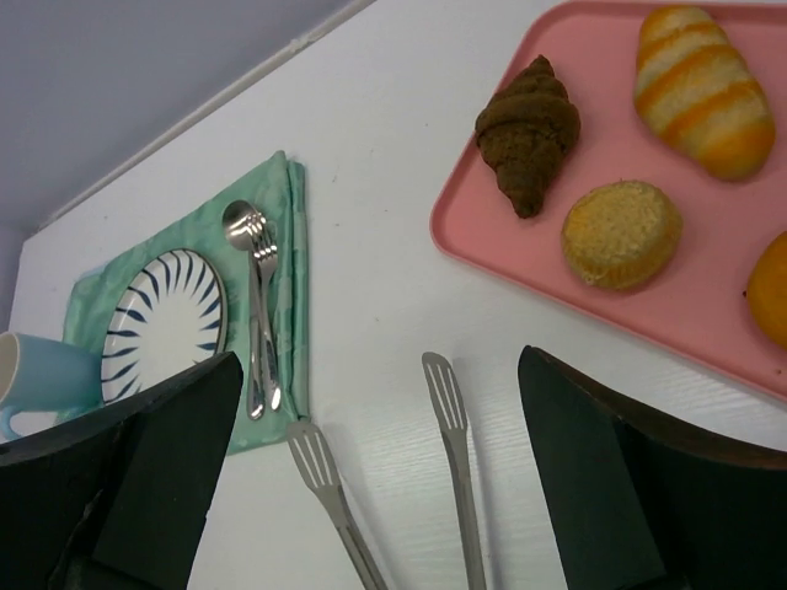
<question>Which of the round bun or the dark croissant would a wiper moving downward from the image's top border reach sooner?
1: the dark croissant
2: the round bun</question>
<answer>1: the dark croissant</answer>
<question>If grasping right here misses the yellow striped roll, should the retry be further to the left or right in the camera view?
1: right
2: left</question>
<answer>1: right</answer>
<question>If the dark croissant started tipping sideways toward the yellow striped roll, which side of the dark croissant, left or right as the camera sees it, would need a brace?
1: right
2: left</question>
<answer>1: right</answer>
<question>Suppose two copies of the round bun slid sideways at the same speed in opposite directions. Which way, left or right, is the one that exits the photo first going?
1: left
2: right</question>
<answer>2: right</answer>
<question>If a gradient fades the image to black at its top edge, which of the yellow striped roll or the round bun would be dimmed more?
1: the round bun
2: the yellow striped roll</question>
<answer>2: the yellow striped roll</answer>
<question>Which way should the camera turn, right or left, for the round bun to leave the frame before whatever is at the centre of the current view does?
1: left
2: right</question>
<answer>1: left</answer>
